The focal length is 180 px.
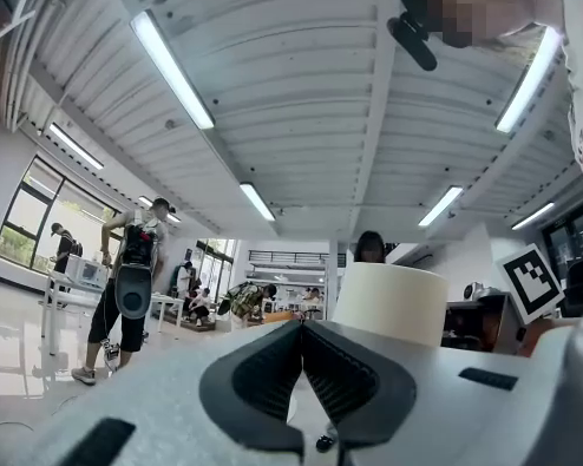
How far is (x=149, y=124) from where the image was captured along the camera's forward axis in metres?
1.871

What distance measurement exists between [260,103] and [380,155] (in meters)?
1.665

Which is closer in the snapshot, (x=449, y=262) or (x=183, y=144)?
(x=183, y=144)

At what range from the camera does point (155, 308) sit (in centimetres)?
420.2

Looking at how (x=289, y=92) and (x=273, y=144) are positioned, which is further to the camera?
(x=273, y=144)

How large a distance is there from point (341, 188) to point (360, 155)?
0.793 m

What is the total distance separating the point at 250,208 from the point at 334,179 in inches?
79.05

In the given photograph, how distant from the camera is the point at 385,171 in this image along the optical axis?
243.6 centimetres

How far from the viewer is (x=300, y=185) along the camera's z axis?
303.4cm

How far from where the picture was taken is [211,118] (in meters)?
1.511

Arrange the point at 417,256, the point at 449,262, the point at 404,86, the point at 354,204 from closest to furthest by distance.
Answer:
the point at 404,86 → the point at 354,204 → the point at 449,262 → the point at 417,256

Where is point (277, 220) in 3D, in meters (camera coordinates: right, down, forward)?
(-0.334, -0.319, 4.340)

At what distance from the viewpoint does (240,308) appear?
2659mm

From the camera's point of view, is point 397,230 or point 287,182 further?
point 397,230

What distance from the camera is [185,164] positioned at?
268.4 centimetres

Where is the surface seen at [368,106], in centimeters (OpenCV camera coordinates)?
(80.9, -135.2, 156.7)

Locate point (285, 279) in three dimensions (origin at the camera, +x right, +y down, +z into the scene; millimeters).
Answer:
(-161, 1114, 4216)

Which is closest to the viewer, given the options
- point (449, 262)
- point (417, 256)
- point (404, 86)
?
point (404, 86)

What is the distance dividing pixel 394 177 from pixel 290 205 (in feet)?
6.468

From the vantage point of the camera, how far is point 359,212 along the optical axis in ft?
10.904

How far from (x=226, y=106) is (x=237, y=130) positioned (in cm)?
34.9

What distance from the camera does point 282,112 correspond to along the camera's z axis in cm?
178.1

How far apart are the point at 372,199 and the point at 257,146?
88.67 inches
